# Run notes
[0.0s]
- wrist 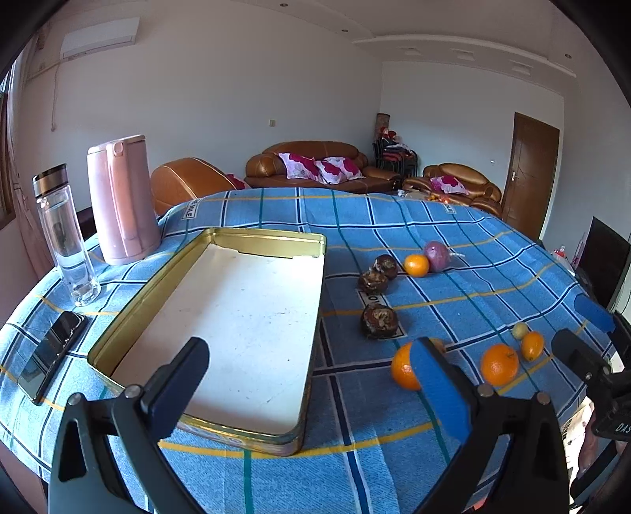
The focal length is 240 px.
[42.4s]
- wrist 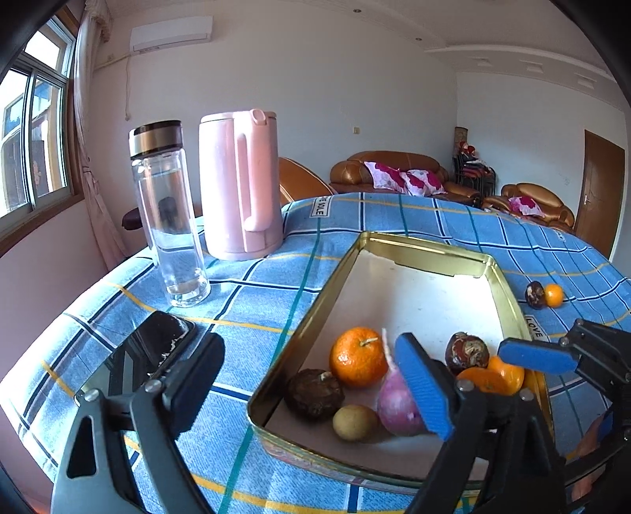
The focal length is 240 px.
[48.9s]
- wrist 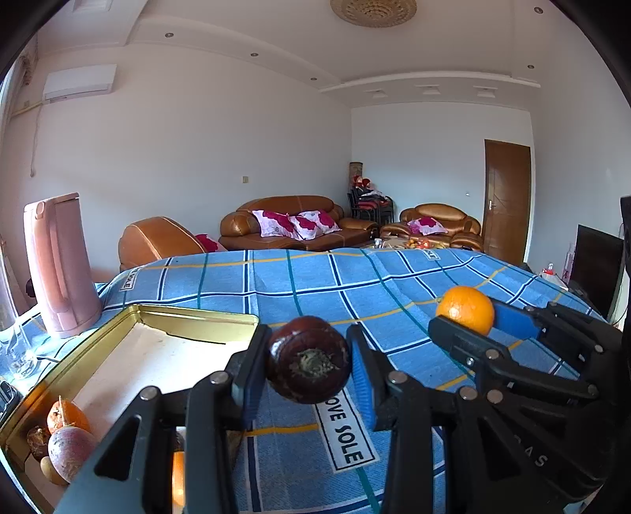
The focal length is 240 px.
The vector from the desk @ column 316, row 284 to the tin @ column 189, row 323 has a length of 213 millimeters.
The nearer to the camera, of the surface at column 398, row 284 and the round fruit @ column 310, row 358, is the round fruit @ column 310, row 358.
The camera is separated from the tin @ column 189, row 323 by 265 millimeters.
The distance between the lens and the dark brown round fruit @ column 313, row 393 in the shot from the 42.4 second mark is 144 millimeters.
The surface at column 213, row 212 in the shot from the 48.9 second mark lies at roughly 2557 millimeters from the camera.
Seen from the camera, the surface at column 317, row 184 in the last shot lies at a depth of 3745 millimeters.
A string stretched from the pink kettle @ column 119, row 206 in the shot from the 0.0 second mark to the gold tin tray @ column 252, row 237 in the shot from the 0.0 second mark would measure 224 millimeters.
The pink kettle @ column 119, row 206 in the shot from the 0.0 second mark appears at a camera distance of 275 millimeters.
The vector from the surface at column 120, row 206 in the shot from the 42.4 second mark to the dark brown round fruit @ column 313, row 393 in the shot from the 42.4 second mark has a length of 2510 millimeters.
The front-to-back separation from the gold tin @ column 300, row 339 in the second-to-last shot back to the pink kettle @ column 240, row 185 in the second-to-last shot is 128 millimeters.
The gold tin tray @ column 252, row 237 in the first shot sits 364 millimeters from the camera.
